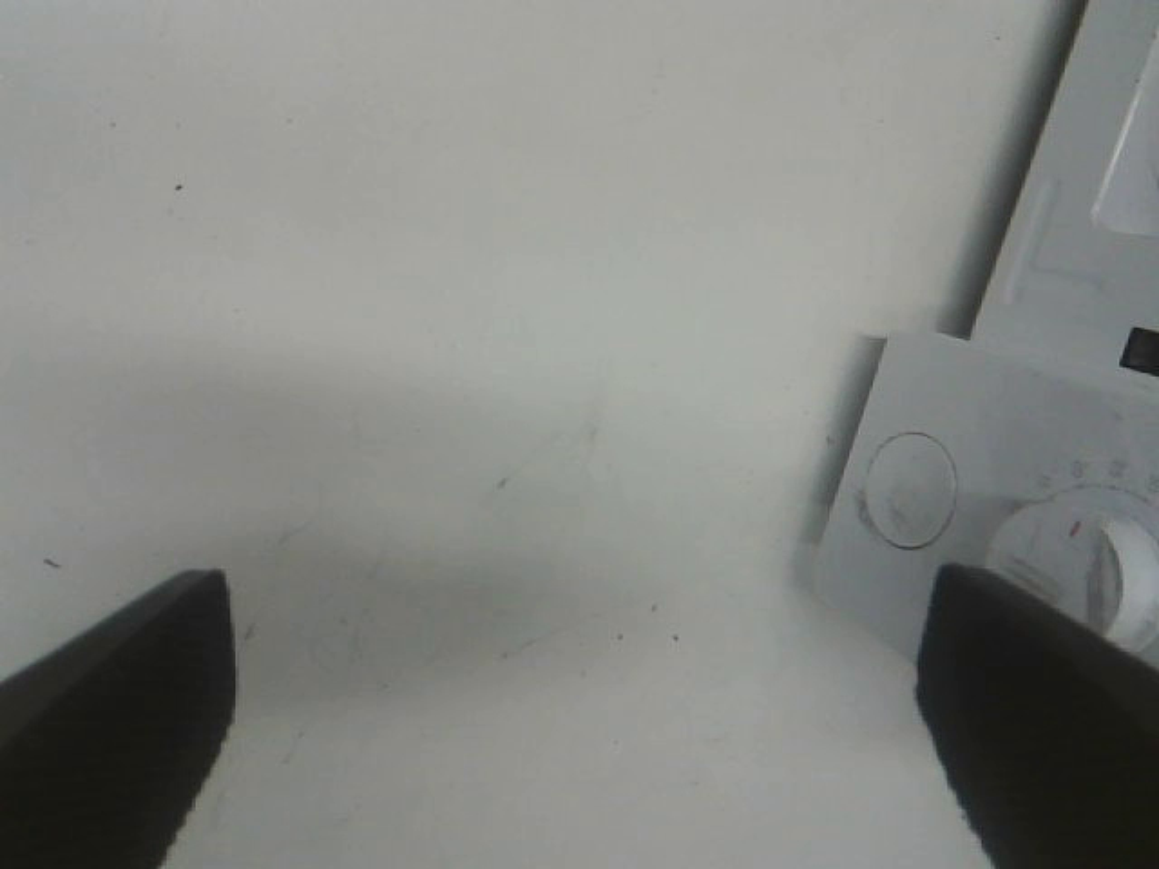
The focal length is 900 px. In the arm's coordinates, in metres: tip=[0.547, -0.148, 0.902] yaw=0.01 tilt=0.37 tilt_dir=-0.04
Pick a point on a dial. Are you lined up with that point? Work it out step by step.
Dial: at (1103, 567)
Where the gripper would land: (374, 324)
Error right in the picture: about 0.141 m
Error up in the picture: about -0.037 m
Picture right, in the arm's axes = (cos(yaw), sin(yaw)) = (cos(0.01), sin(0.01)) = (1.000, 0.010)
Picture up, in the arm's axes = (-sin(yaw), cos(yaw)) = (-0.010, 1.000)
Move = error right * picture right + error up * picture up = 0.141 * (1.000, 0.010) + (-0.037) * (-0.010, 1.000) = (0.141, -0.036) m
New position = tip + move = (0.547, -0.148) + (0.141, -0.036) = (0.688, -0.184) m
Distance to move = sqrt(0.141^2 + (-0.036)^2) = 0.146 m
Lined up (within 0.02 m)? 0.146 >= 0.02, so no
